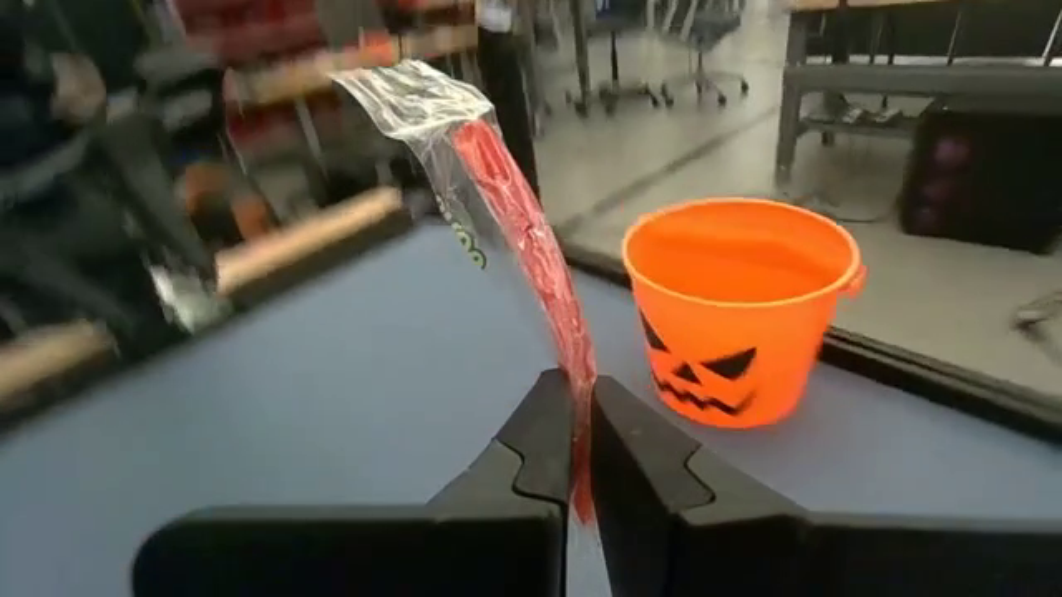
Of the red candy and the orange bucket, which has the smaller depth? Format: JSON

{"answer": "red candy"}

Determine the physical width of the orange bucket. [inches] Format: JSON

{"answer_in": 5}

